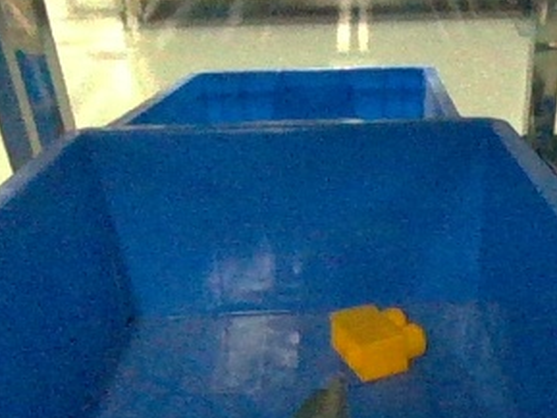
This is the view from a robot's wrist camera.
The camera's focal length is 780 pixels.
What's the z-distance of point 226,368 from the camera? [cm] 61.6 cm
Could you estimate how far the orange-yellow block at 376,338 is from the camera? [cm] 58.0 cm
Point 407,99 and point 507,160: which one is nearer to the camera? point 507,160
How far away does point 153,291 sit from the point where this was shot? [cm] 69.0 cm
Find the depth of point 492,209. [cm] 59.8 cm
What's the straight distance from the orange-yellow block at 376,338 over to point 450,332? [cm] 7.6 cm
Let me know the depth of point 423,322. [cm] 63.8 cm
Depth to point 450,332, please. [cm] 62.0 cm
